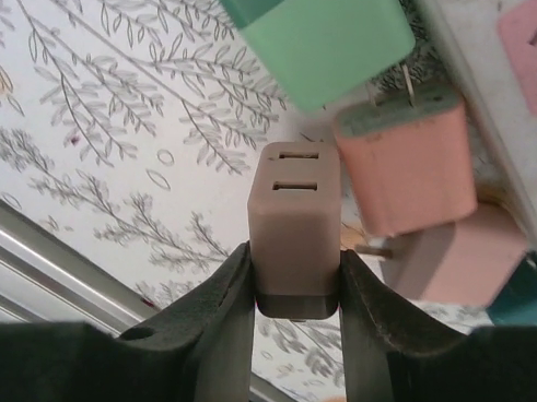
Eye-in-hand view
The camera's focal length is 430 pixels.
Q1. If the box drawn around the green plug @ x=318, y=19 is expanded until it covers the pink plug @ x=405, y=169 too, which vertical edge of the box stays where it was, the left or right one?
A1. left

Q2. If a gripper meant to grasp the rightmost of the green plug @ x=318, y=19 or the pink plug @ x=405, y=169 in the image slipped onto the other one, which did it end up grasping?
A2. the green plug

